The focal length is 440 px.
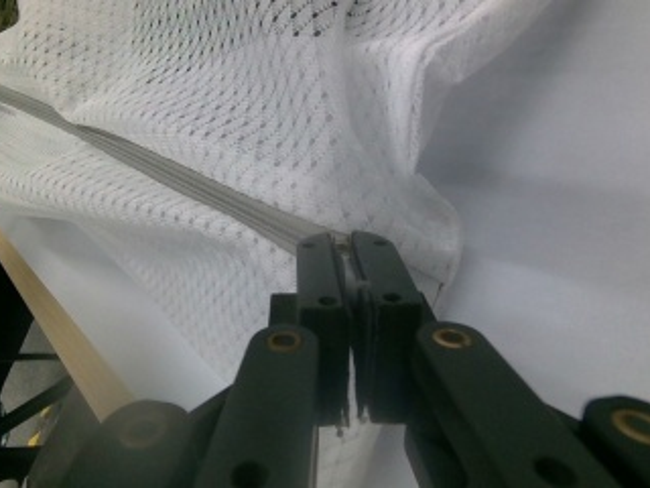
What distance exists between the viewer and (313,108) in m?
0.157

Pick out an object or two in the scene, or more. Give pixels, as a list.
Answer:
- mesh bag [208, 112]
- zipper [340, 245]

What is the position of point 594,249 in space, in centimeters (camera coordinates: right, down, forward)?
(8.0, 0.2, 13.5)

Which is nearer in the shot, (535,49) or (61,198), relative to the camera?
(535,49)

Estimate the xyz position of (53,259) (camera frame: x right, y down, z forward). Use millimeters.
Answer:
(-228, 13, 357)

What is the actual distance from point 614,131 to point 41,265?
41.0 centimetres

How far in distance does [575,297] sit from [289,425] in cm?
11.3

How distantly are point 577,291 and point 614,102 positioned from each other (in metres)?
0.061

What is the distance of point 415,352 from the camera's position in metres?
0.071

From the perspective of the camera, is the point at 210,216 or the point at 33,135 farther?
the point at 33,135

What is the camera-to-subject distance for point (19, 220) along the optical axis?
43.2 centimetres

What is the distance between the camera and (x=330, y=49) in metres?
0.157

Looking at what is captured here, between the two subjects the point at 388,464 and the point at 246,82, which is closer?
the point at 388,464

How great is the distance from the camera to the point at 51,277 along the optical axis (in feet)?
1.150

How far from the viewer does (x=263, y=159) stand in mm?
167

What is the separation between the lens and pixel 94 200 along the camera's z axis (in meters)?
0.212

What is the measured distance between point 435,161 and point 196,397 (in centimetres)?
15.6

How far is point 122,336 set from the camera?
0.879ft
